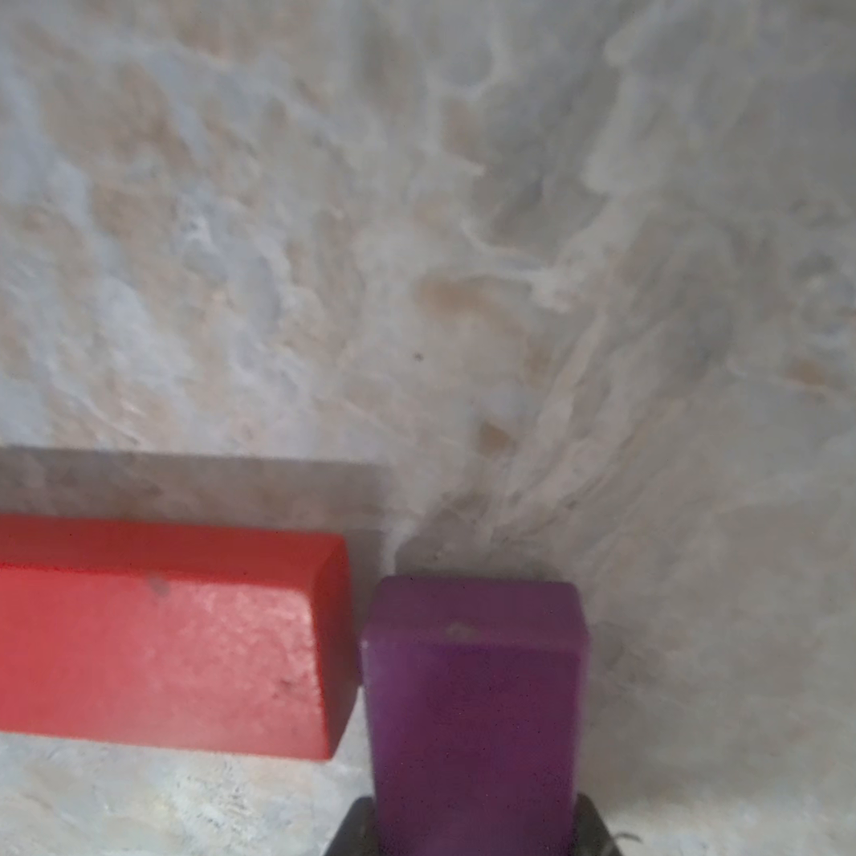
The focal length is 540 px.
Along the hand's own axes, what displacement gets it to the purple block at (471,647), in centimeters? Leave out the unit. Use signs: + is right and up and forward.
[+0.0, +4.1, -0.8]
how far left or right do the fingers have to go to be in line with the red block at (108,630)
(Unit: centimeters) Leave out the unit. Count right as positive.
-5.1
